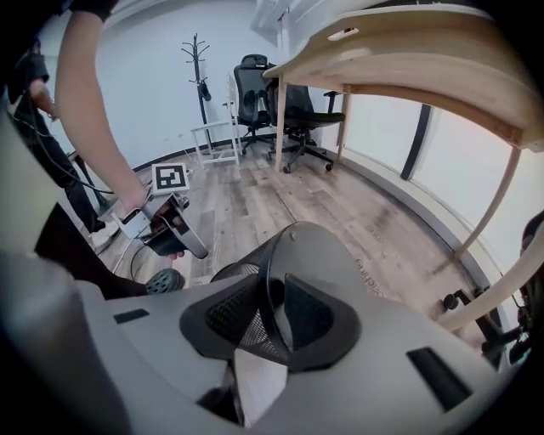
Determine whether pixel column 219, row 143 is positioned at a distance of less than 3 metres from the camera.
(a) Yes (b) No

(a) Yes

Camera distance of pixel column 214, row 139?
(a) 0.5 metres (b) 1.0 metres (c) 3.7 metres (d) 1.9 metres

(d) 1.9 metres

Is pixel column 267, row 115 more remote from the camera than pixel column 382, row 240?
(a) Yes (b) No

(a) Yes

Give me the depth of pixel column 351, row 195.
(a) 0.8 metres (b) 1.5 metres

(a) 0.8 metres

Is the camera closer to pixel column 209, row 120 than to pixel column 376, row 217?
(a) No (b) Yes

(a) No

